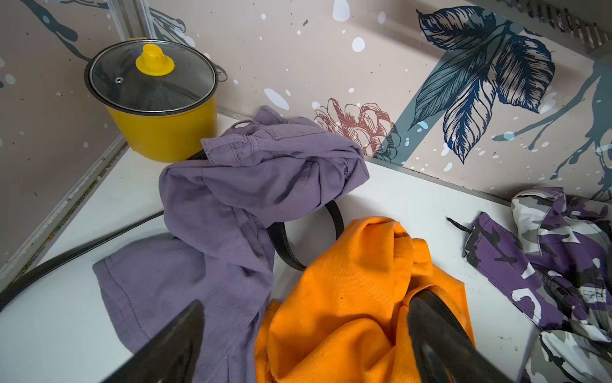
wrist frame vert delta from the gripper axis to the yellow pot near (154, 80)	up by 76 millimetres
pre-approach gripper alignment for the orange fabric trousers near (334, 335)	right by 33 millimetres and down by 152 millimetres
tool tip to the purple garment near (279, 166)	245 millimetres
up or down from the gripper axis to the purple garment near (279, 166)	down
